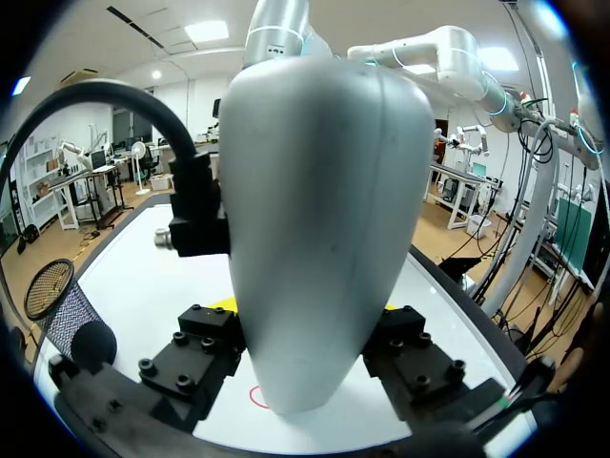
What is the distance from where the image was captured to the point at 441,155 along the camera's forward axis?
4525 millimetres

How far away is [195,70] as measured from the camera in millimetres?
2988

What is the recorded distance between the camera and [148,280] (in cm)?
21.5

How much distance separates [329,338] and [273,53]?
344 millimetres

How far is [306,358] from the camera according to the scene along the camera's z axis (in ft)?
0.218

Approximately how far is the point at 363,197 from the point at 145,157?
473.9 centimetres

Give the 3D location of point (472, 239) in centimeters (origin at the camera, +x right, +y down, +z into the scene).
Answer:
(225.4, 23.8, 201.0)

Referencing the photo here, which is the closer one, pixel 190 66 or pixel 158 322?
pixel 158 322

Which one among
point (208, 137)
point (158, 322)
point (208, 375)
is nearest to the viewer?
point (208, 375)

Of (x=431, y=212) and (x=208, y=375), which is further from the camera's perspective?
(x=431, y=212)

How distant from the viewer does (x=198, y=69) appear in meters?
2.983

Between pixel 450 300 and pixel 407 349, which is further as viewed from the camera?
pixel 450 300

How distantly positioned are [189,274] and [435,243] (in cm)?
231.0

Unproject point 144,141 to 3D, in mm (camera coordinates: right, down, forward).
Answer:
(-4242, -2136, 3780)

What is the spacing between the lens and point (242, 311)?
6.9 cm

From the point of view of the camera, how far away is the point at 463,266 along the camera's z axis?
828mm

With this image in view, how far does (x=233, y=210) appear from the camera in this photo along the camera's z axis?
0.171 feet

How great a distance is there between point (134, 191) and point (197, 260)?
4.295 metres

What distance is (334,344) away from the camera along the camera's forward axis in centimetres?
6.4

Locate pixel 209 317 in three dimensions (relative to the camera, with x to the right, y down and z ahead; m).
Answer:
(-0.042, 0.042, 0.074)

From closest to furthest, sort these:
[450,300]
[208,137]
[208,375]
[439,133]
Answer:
[208,375]
[450,300]
[439,133]
[208,137]

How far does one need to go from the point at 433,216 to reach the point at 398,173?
328.1 cm

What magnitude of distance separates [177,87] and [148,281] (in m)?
5.575
